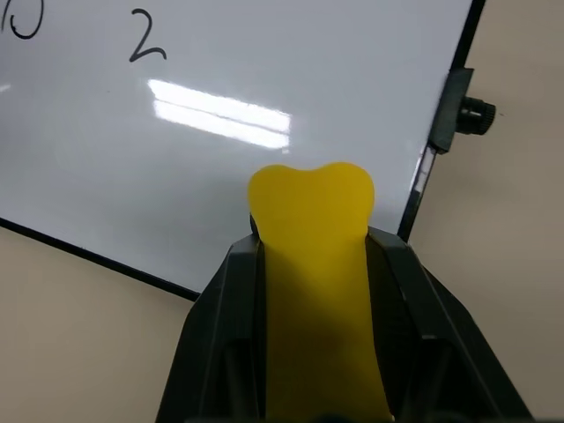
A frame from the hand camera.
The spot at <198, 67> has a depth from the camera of 0.16 meters.
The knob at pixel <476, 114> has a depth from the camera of 0.14 meters.
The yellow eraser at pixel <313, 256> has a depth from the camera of 0.09 meters.
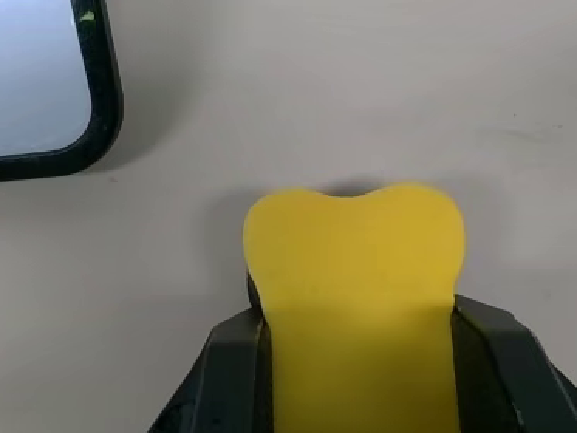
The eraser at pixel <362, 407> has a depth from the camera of 0.08 meters.
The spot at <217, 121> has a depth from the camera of 0.12 meters.
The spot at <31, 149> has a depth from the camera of 0.11 meters.
